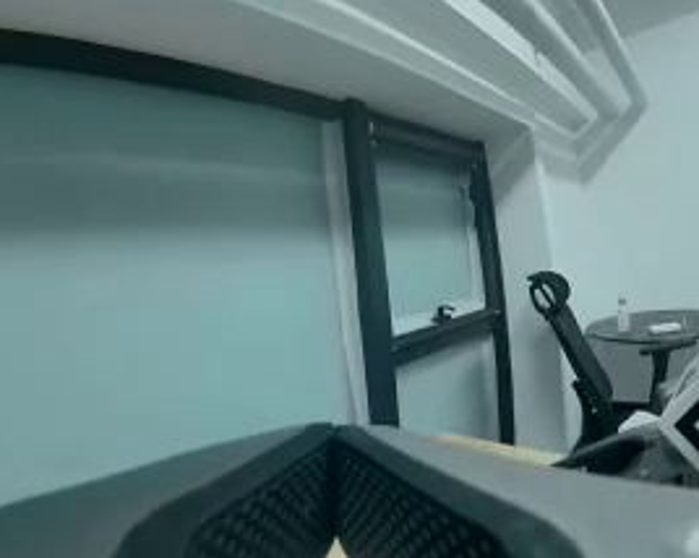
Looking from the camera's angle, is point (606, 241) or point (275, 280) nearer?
point (275, 280)

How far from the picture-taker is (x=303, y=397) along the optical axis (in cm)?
115.0

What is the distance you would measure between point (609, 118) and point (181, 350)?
266.7 centimetres

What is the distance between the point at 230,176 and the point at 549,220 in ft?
4.66

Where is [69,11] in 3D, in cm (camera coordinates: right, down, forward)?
(-56.0, -52.3, 56.9)

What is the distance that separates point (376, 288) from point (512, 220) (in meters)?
0.91

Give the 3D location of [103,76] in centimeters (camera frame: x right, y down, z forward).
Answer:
(-59.3, -47.6, 76.9)

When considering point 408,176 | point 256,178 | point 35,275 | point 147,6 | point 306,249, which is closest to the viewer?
point 147,6

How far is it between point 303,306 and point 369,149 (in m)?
0.56

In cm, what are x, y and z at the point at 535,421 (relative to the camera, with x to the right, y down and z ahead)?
(89.0, 69.3, 178.7)

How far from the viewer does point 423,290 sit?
1559mm

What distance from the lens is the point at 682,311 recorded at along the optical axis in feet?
6.14

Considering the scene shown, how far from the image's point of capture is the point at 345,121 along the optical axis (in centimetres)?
124.4

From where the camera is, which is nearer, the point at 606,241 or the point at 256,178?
the point at 256,178

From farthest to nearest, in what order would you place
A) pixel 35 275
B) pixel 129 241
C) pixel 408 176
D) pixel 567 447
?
pixel 567 447, pixel 408 176, pixel 129 241, pixel 35 275

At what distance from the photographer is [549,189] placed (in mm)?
1759

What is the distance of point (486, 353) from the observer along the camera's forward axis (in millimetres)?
1875

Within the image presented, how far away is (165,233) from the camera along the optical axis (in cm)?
89.2

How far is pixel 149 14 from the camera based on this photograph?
2.106 ft

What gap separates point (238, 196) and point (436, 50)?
2.775ft

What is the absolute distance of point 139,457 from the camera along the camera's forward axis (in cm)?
81.9

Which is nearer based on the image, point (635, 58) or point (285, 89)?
point (285, 89)

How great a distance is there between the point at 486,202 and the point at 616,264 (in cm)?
115.0
